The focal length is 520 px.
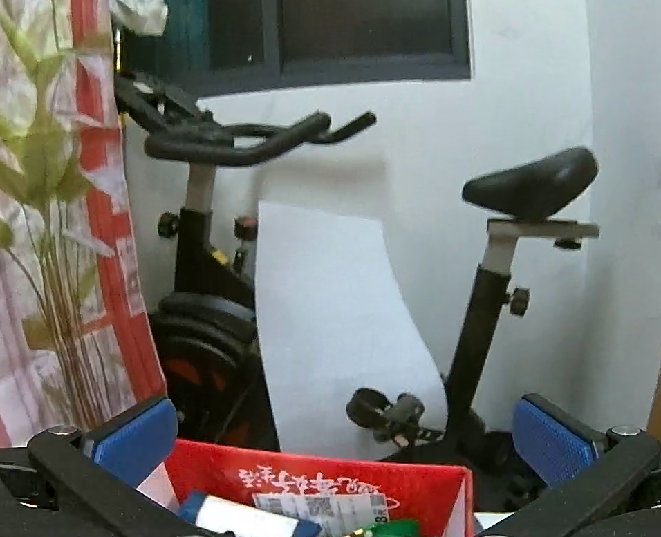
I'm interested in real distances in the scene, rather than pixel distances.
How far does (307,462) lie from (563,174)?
576 mm

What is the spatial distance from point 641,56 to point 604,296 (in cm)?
49.6

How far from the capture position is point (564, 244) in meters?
0.847

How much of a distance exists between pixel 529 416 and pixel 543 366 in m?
1.207

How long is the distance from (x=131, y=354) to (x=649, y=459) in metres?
0.940

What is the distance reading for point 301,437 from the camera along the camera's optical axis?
89.7 centimetres

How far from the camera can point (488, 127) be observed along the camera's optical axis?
1085 millimetres

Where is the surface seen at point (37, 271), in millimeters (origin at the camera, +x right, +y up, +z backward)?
(-440, -3, -686)

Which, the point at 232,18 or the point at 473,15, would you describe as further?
the point at 232,18

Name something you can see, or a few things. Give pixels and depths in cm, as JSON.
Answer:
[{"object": "packet", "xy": [245, 518], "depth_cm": 42.9}]

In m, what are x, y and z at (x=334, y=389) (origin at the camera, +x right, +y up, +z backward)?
(0.007, -0.222, -0.932)

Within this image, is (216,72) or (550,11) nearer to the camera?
(550,11)

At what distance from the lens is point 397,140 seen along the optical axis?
3.752ft

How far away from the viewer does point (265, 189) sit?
4.097 feet

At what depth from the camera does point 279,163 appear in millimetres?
1226

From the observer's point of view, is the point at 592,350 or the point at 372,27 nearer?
the point at 592,350

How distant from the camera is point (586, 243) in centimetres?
110.2

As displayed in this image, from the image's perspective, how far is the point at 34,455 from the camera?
0.261 feet
